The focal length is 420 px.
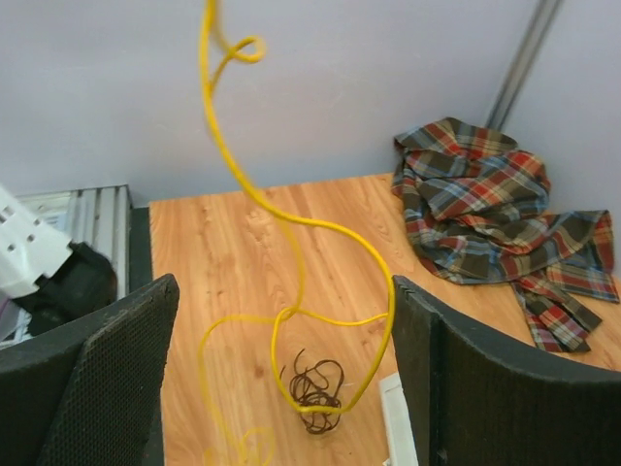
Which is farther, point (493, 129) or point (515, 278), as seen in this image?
point (493, 129)

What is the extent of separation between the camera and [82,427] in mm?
82

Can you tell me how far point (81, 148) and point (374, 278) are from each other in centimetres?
50.7

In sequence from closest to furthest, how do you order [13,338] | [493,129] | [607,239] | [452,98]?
[13,338]
[607,239]
[452,98]
[493,129]

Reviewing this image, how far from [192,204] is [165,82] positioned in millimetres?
199

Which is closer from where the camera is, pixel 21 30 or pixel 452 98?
pixel 21 30

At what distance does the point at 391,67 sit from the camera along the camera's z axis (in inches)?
28.23

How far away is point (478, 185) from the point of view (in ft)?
2.329

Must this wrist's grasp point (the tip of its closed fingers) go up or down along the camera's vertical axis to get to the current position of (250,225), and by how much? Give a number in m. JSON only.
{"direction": "up", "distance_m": 0.031}

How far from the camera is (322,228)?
0.693m

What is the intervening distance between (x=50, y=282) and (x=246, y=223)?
0.339 m

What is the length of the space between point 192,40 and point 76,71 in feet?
0.558

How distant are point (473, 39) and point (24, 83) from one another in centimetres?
71.2

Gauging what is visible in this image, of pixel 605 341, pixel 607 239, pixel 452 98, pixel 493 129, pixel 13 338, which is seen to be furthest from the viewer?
pixel 493 129

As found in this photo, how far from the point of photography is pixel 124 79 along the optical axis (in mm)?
605

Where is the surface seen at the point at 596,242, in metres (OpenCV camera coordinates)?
(0.462, 0.015, 0.681)

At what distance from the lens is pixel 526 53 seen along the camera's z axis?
753mm

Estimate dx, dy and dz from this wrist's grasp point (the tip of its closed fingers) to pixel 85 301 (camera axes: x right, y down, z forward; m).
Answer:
(-0.213, 0.049, 0.257)

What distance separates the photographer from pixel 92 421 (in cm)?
8.6

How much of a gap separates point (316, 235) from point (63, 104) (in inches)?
16.93

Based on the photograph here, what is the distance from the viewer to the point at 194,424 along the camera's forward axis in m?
0.452

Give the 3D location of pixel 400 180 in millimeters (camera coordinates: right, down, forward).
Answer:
(166, -98, 778)

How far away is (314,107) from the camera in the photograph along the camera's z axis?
729mm

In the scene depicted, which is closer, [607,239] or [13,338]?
[13,338]

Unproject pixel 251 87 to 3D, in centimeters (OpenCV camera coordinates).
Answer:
(-9.6, -23.5, 67.1)

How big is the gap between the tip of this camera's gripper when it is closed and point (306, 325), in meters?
0.421

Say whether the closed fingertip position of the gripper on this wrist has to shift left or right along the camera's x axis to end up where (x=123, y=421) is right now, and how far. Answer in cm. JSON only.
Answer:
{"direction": "left", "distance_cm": 3.6}
